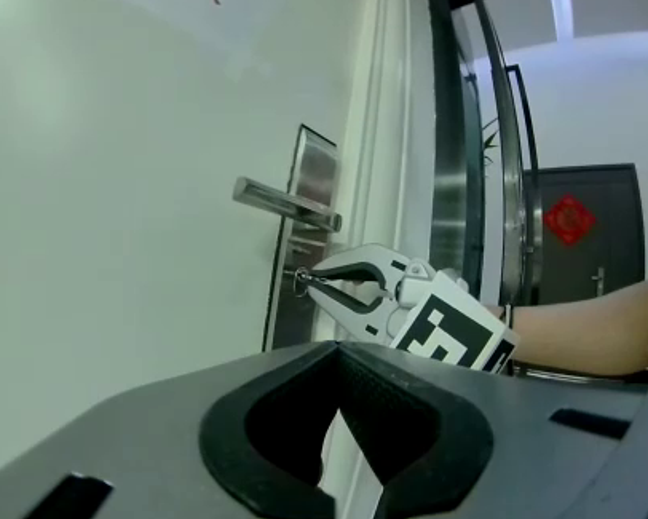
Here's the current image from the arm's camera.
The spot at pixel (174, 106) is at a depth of 19.0 centimetres.
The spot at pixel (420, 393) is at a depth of 6.9 centimetres.
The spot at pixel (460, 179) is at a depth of 52.5 centimetres.
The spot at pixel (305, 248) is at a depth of 31.7 centimetres.
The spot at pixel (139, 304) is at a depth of 19.6 centimetres.
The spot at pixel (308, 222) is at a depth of 25.9 centimetres.
